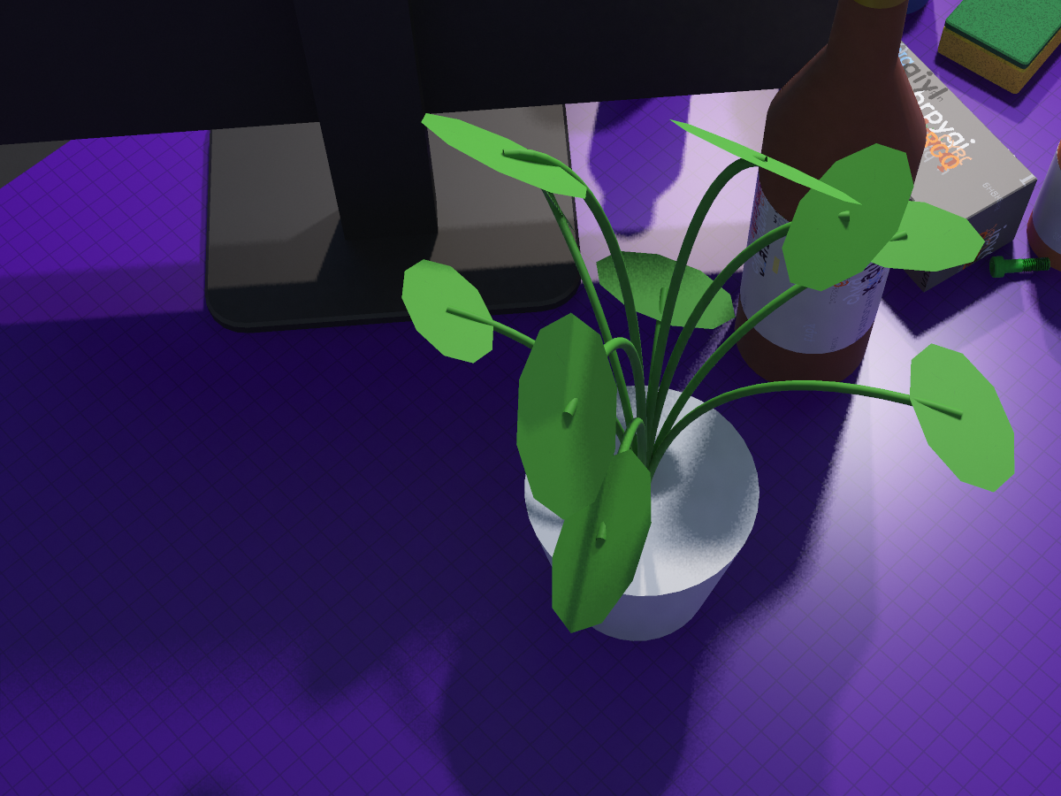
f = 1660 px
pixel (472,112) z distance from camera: 1026 millimeters.
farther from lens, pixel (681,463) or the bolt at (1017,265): The bolt at (1017,265).
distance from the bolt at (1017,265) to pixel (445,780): 439 millimeters.
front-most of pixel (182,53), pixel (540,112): Pixel (182,53).
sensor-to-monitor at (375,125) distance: 891 millimeters.
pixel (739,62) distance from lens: 908 millimeters.
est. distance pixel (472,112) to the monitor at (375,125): 146 millimeters.
